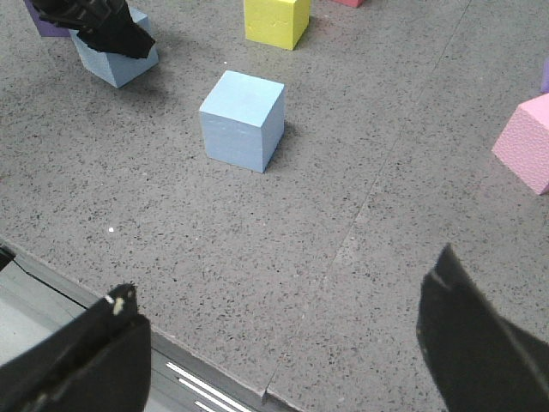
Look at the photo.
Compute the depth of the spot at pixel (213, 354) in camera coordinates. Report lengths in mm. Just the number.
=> 299
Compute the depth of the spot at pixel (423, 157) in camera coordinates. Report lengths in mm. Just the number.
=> 409
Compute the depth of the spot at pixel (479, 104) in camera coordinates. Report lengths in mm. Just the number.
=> 453
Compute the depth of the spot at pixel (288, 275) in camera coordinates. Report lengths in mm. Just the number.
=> 335
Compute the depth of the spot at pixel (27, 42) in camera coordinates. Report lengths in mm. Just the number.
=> 519
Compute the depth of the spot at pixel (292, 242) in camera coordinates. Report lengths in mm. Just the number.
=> 353
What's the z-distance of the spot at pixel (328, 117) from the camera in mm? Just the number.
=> 442
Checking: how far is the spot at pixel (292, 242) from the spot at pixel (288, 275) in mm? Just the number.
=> 30
